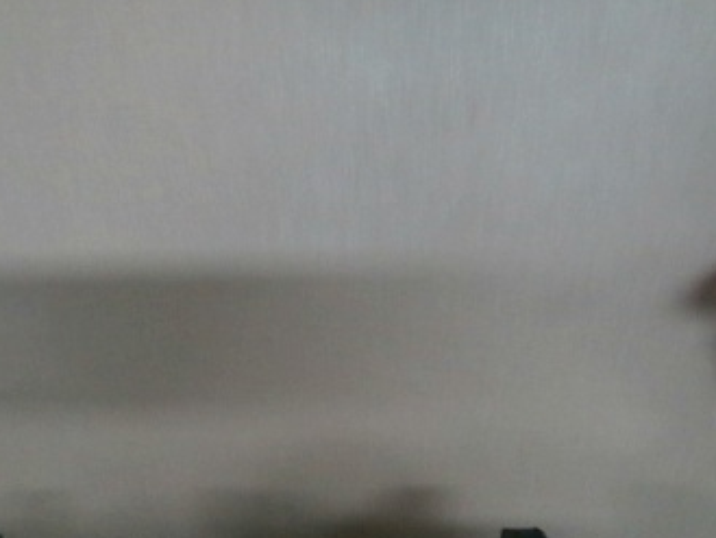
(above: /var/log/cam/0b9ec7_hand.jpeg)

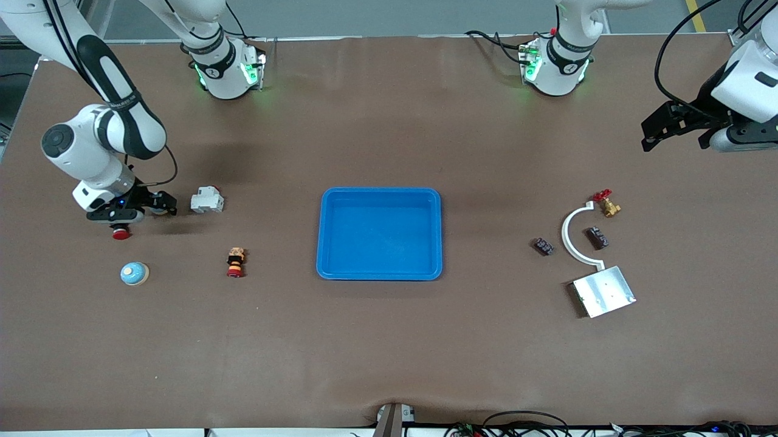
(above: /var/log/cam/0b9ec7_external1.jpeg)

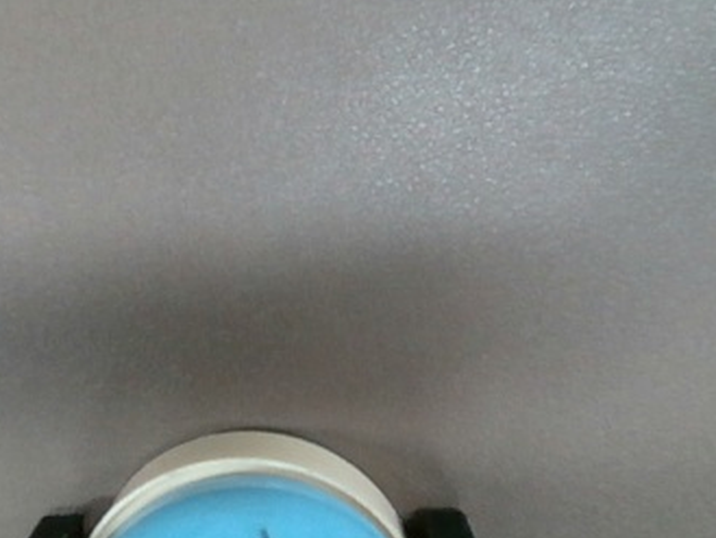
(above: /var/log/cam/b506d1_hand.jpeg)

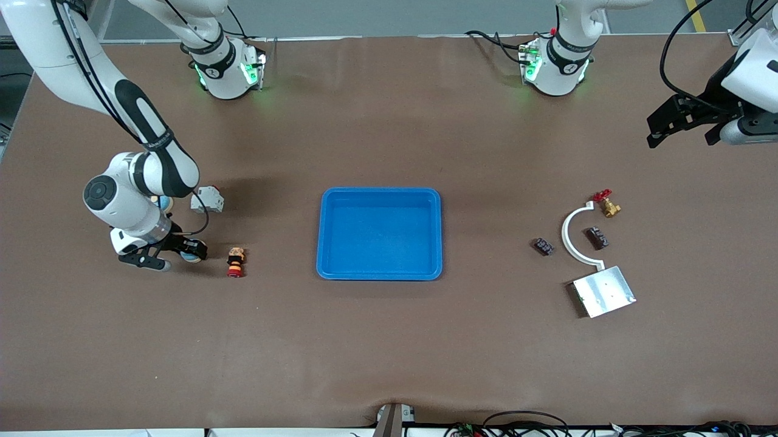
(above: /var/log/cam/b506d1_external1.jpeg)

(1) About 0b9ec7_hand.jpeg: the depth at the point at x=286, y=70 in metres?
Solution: 0.178
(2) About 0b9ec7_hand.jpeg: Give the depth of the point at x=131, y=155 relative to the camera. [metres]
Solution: 0.178
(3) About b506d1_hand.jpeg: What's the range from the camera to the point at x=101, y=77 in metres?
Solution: 0.148
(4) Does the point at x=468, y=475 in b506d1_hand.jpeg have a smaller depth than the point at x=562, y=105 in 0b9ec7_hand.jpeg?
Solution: yep
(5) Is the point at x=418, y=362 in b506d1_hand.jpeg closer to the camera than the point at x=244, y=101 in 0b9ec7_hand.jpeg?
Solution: yep
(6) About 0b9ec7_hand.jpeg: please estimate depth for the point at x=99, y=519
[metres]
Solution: 0.185
